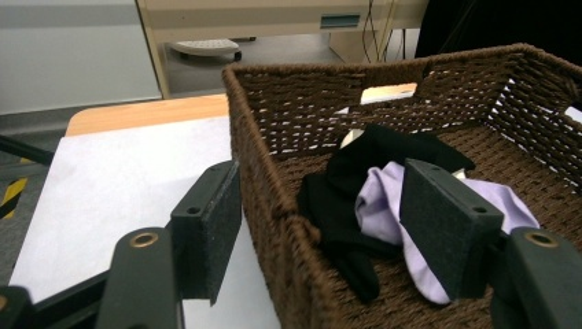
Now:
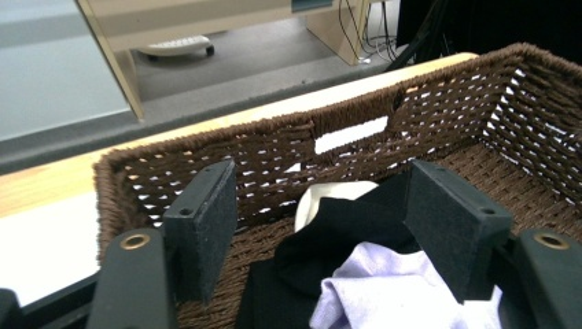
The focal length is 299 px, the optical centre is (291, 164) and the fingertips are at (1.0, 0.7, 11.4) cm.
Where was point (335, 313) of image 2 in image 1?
[376, 193]
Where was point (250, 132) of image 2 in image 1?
[322, 71]
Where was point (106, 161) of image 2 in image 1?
[230, 68]
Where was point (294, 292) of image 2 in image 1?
[339, 195]
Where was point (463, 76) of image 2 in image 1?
[476, 61]
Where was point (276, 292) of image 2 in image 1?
[326, 193]
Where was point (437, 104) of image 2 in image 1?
[454, 81]
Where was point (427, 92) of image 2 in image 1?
[448, 69]
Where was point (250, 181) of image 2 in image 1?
[311, 114]
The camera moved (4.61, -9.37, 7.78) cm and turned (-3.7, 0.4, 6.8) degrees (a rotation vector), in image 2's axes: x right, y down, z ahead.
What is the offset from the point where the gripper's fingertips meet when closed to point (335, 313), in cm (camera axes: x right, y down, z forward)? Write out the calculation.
In image 1: (376, 193)
Lens distortion: small
Without the rotation = (376, 193) rotated by (3.7, -0.4, -6.8) degrees = (375, 164)
Shift in y = 164 − 313 = -149 px
Pixels from centre = 164 − 164 = 0 px
Depth = (focal length × move down − pixels from centre × move ahead) ÷ shift = (299 × (-9.37) − 0 × 7.78) ÷ (-149) = (-2801.63 − 0) ÷ (-149) = -2801.63 ÷ (-149) = 18.8 cm
Right of the camera = (x − centre x) × depth ÷ focal length = (335 − 291) × 18.8 ÷ 299 = 2.8 cm
Down from the camera = (y − centre y) × depth ÷ focal length = (313 − 164) × 18.8 ÷ 299 = 9.4 cm
From the fingertips = (right, down, depth) − fingertips = (2.8, 9.4, 18.8) − (1.0, 0.7, 11.4) = (1.8, 8.7, 7.4) cm
Would the fingertips close on that exact spot? no
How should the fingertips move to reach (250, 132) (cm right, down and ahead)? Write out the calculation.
In image 1: (322, 71)
Lens distortion: small
Without the rotation = (322, 71) rotated by (3.7, -0.4, -6.8) degrees = (308, 46)
Shift in y = 46 − 132 = -86 px
Pixels from centre = 46 − 164 = -118 px
Depth = (focal length × move down − pixels from centre × move ahead) ÷ shift = (299 × (-9.37) − (-118) × 7.78) ÷ (-86) = (-2801.63 − (-918.04)) ÷ (-86) = -1883.59 ÷ (-86) = 21.9 cm
Right of the camera = (x − centre x) × depth ÷ focal length = (250 − 291) × 21.9 ÷ 299 = -3.0 cm
Down from the camera = (y − centre y) × depth ÷ focal length = (132 − 164) × 21.9 ÷ 299 = -2.3 cm
From the fingertips = (right, down, depth) − fingertips = (-3.0, -2.3, 21.9) − (1.0, 0.7, 11.4) = (-4.0, -3.0, 10.5) cm
Would the fingertips close on that exact spot? no
